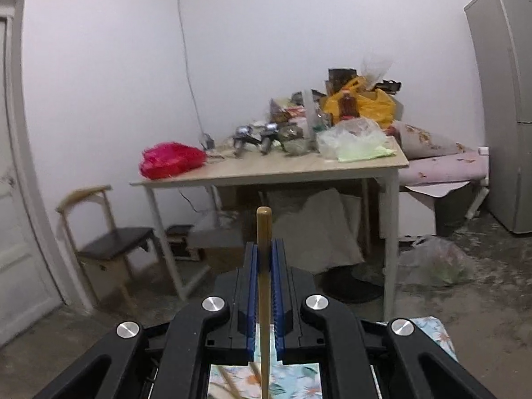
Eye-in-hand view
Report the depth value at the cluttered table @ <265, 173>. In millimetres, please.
approx. 1000 millimetres
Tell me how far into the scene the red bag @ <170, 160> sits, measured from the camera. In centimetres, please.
approx. 118.9 centimetres
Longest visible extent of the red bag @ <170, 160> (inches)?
approx. 12.9 inches
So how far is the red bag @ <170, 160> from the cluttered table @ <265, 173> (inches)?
approx. 18.3 inches
